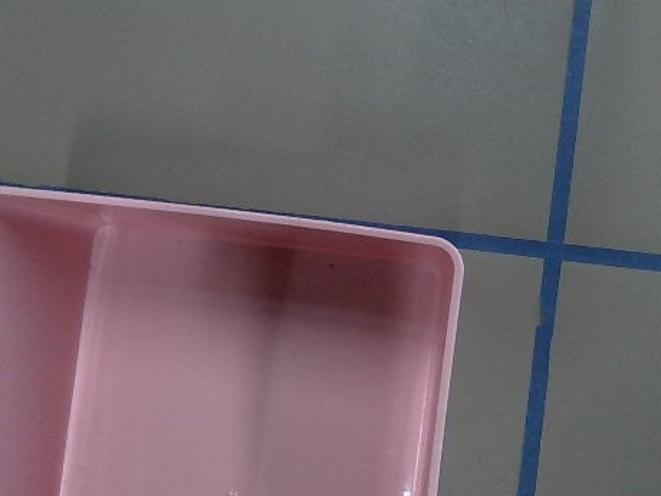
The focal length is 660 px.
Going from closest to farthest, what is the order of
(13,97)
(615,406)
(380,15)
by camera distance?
(615,406), (380,15), (13,97)

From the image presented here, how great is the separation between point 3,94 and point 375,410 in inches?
12.62

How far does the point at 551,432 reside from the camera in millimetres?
386

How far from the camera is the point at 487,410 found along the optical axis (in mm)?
392

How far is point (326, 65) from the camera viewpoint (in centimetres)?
41.8

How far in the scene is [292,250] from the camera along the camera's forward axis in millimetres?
413

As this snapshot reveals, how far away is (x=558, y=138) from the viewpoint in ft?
1.287

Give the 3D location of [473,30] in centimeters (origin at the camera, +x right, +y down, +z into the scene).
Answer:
(8.8, -13.4, 40.3)

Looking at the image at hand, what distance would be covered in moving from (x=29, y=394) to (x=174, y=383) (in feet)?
0.265

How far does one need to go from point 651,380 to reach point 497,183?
0.146 metres

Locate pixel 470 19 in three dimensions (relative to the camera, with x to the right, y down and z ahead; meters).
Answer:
(0.086, -0.141, 0.404)

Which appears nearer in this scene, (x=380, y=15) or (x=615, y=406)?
(x=615, y=406)

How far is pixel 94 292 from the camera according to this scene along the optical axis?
0.431 meters

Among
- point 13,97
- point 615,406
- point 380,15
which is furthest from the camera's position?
point 13,97

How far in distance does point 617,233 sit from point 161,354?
28.7 centimetres

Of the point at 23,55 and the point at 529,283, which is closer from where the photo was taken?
the point at 529,283

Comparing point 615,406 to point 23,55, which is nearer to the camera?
point 615,406

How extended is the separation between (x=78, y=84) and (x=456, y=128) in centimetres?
24.8

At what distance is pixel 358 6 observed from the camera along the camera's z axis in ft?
1.366

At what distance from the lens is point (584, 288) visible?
15.20 inches

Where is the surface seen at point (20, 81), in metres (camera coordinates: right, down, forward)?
(-0.205, -0.111, 0.453)

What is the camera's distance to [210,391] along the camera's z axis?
417mm

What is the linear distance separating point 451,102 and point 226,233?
15.9 centimetres
